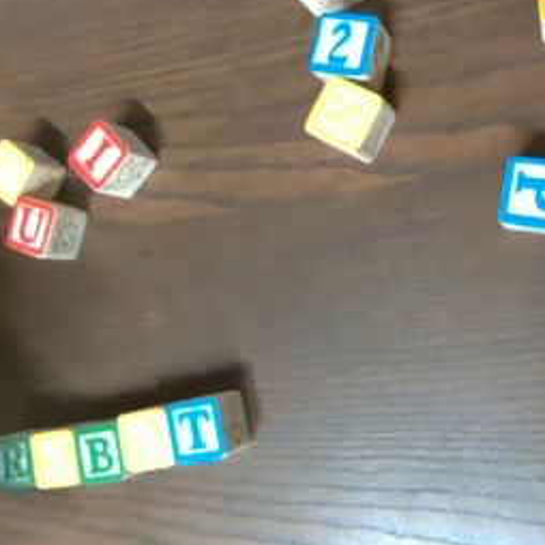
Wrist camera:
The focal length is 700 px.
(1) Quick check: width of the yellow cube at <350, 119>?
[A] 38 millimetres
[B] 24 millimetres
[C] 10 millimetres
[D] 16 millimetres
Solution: A
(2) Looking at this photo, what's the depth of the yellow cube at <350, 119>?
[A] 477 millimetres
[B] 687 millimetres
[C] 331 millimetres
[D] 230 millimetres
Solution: C
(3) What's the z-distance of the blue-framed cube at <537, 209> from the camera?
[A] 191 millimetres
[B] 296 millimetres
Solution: B
